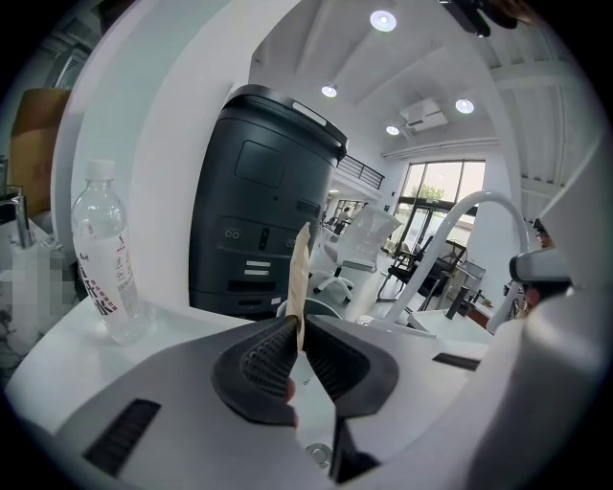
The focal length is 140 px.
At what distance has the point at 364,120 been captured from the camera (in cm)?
447.7

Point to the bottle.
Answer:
(103, 258)

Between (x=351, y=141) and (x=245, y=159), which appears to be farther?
(x=351, y=141)

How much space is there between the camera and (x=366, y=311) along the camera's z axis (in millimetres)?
1297

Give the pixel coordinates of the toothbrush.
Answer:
(301,273)

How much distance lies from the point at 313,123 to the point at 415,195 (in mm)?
6363

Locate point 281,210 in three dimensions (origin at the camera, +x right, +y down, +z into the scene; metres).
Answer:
(-0.085, -0.128, 0.510)

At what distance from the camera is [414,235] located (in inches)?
183.20

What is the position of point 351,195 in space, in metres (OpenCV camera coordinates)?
(2.172, -2.344, 6.418)

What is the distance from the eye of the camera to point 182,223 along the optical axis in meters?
0.304

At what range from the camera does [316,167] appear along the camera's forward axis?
1.694ft

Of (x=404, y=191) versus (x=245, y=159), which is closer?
(x=245, y=159)

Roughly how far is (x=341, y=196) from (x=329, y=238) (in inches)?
228.74

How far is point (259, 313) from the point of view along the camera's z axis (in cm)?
63.4

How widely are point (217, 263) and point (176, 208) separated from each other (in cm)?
26.4

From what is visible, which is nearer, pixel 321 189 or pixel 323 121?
pixel 323 121

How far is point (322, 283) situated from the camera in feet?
4.469

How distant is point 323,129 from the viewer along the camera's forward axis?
0.410 m

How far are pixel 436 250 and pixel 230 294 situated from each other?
2.082 ft
